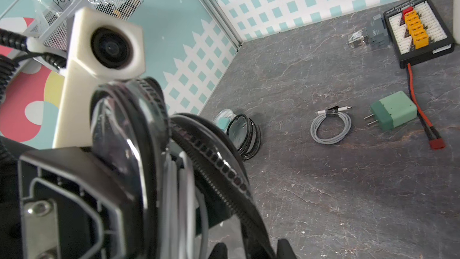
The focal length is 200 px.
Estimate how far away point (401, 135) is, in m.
0.294
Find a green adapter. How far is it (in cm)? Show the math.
Location: (394, 110)
Edges: (384, 97), (397, 126)
Size in the image = sqrt((397 - 384)^2 + (126 - 97)^2) = 32 px
Real size ≈ 4.5 cm
Distance = focal length * real size / size in the image = 200 * 4.5 / 32 = 28.1 cm
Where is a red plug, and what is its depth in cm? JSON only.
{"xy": [436, 144], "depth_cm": 25.7}
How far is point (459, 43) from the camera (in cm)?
29.9
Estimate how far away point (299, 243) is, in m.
0.304
